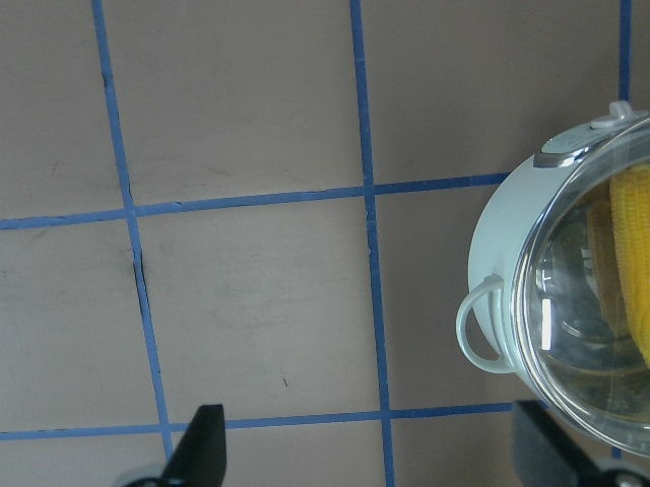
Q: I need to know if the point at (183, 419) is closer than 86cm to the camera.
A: yes
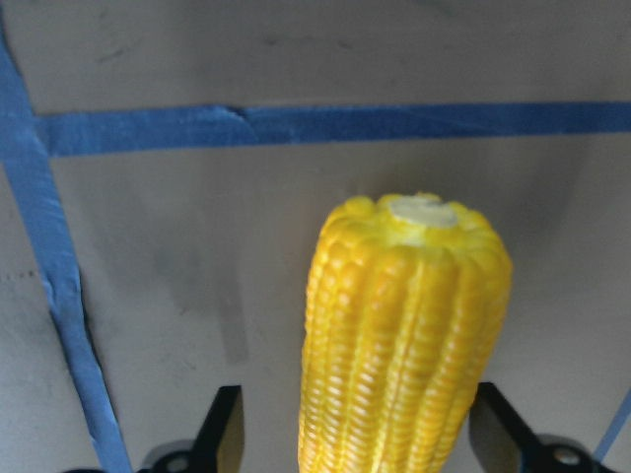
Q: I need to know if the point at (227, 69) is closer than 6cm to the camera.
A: no
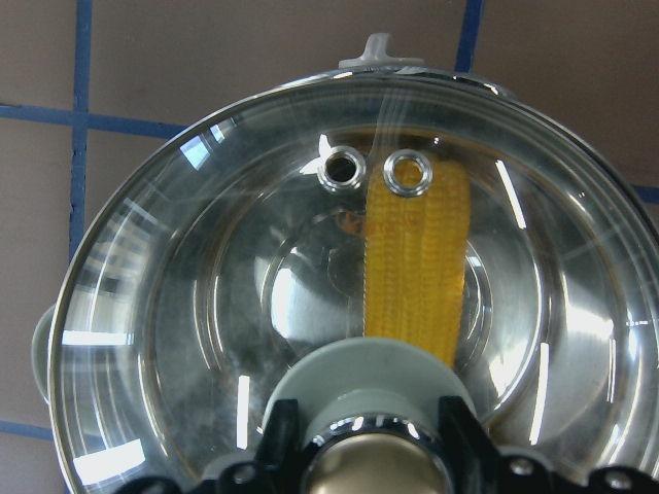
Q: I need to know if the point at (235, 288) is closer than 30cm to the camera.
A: yes
